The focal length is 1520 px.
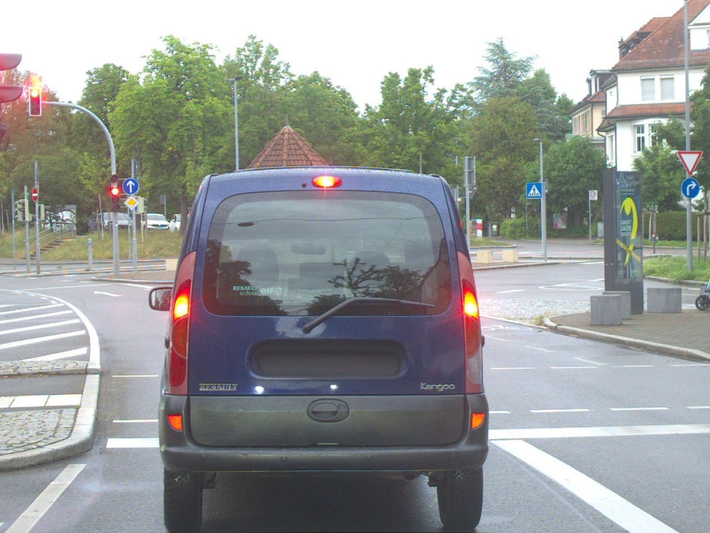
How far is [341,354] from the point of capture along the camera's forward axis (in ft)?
23.3

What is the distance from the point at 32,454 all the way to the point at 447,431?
3845 millimetres

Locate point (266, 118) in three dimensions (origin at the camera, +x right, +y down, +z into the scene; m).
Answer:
(-4.59, -7.60, 78.67)

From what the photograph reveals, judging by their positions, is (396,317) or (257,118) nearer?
(396,317)

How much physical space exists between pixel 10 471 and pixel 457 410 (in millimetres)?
3652

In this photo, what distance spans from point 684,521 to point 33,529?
344 centimetres

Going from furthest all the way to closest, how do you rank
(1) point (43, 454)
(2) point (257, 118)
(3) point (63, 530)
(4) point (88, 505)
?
1. (2) point (257, 118)
2. (1) point (43, 454)
3. (4) point (88, 505)
4. (3) point (63, 530)

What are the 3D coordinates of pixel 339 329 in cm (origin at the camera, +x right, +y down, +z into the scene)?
(-7, 29, 711)

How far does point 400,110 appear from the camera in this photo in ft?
256

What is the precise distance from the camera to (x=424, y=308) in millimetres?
7236

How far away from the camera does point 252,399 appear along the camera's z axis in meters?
7.06

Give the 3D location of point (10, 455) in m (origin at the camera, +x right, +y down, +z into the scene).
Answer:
(-2.23, 1.22, 9.88)

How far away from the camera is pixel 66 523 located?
809cm

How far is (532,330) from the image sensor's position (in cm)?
2361

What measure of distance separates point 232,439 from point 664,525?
96.4 inches

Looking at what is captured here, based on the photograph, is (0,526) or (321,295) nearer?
(321,295)

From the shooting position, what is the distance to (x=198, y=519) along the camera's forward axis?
735 centimetres

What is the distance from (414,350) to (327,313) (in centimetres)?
45

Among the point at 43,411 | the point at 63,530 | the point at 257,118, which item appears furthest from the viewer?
the point at 257,118

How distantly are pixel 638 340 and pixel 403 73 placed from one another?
5895 centimetres

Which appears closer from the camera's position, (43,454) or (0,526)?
(0,526)

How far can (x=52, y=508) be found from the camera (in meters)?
8.46

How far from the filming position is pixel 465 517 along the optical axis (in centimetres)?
751
